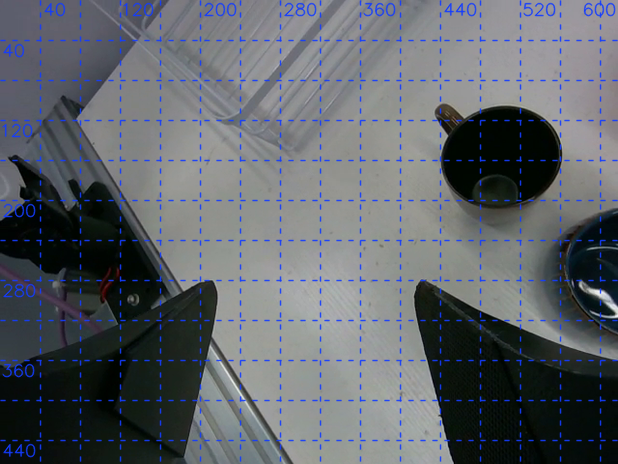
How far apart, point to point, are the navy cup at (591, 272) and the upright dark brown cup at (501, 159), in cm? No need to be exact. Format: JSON {"answer_cm": 10}
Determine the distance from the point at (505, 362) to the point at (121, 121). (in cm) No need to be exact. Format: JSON {"answer_cm": 57}
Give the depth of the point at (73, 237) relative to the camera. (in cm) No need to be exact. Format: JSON {"answer_cm": 39}
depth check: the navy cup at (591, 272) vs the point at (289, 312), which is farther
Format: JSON {"answer": "point at (289, 312)"}
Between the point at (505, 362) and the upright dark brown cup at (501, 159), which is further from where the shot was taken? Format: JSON {"answer": "upright dark brown cup at (501, 159)"}
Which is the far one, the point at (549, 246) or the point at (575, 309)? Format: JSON {"answer": "point at (549, 246)"}
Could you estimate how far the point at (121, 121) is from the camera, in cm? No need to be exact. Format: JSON {"answer_cm": 52}
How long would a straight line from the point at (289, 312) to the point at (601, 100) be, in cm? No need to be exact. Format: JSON {"answer_cm": 31}
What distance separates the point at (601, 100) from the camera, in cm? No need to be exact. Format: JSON {"answer_cm": 29}
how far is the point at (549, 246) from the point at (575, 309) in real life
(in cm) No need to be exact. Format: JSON {"answer_cm": 7}
